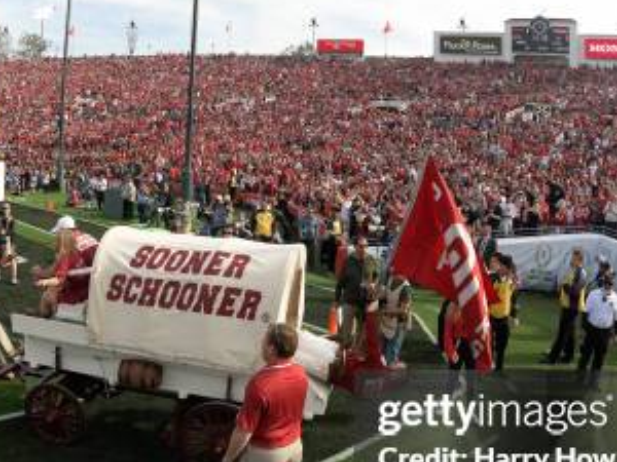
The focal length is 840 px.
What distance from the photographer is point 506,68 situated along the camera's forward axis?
230 ft

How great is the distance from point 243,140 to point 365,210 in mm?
22687

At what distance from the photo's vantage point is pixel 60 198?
39946mm

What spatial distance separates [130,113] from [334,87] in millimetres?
15636

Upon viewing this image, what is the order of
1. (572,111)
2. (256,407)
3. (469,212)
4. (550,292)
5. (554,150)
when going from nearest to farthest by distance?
(256,407) < (550,292) < (469,212) < (554,150) < (572,111)

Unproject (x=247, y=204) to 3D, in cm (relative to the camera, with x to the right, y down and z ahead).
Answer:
(-206, -89, 2841)

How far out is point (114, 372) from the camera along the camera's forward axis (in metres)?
9.66

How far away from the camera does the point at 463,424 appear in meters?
6.99

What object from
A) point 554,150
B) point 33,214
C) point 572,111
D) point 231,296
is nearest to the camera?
point 231,296

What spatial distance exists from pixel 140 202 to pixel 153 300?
24.3 metres

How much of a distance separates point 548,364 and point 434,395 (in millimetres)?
8947

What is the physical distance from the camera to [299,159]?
39971 mm

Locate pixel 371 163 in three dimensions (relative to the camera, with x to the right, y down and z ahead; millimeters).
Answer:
(2720, -2959, 37751)

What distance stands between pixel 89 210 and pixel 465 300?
95.5ft

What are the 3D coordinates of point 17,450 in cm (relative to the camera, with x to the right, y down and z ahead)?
(-367, 277, 1020)

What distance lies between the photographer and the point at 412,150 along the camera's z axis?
42412mm

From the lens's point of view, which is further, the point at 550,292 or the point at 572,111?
the point at 572,111

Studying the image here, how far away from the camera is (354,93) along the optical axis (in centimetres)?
6379

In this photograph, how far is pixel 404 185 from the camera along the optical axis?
31683 millimetres

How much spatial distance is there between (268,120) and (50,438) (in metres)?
45.5

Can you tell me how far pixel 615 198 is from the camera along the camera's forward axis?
2677 cm

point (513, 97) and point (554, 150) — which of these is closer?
point (554, 150)

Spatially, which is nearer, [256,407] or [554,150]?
[256,407]
